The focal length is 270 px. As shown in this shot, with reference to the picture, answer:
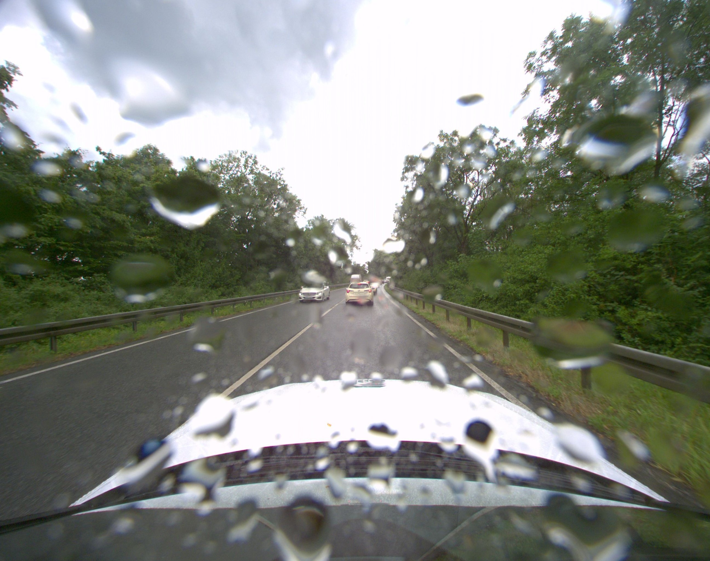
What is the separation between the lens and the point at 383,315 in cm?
1151

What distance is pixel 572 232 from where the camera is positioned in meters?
8.32

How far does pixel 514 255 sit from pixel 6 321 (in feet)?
48.6

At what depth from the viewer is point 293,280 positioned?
33.9 meters

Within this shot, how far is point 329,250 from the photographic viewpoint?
52.0 metres

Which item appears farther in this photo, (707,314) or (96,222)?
(96,222)

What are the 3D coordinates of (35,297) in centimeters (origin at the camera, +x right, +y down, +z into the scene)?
(-936, 53, 766)

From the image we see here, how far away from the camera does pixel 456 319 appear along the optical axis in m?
9.85

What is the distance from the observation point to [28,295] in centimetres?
695

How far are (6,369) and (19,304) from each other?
3.12m

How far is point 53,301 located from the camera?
813 centimetres

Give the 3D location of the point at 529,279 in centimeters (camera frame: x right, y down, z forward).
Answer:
(506, 2, 792)

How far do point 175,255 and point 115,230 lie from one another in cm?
297

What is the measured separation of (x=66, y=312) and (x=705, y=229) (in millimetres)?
16229

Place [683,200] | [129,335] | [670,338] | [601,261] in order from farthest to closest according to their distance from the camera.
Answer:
[129,335]
[601,261]
[683,200]
[670,338]

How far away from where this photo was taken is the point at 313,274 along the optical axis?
1793 inches

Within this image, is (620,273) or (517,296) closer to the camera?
(620,273)

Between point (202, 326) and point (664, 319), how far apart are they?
482 inches

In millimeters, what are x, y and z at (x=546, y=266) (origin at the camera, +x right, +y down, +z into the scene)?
(4973, -327, 7104)

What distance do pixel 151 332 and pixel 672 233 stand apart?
43.9 feet

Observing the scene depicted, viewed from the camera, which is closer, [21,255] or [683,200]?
[683,200]

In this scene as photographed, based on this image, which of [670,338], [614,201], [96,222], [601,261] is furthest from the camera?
[96,222]

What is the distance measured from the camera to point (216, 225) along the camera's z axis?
18.0 meters
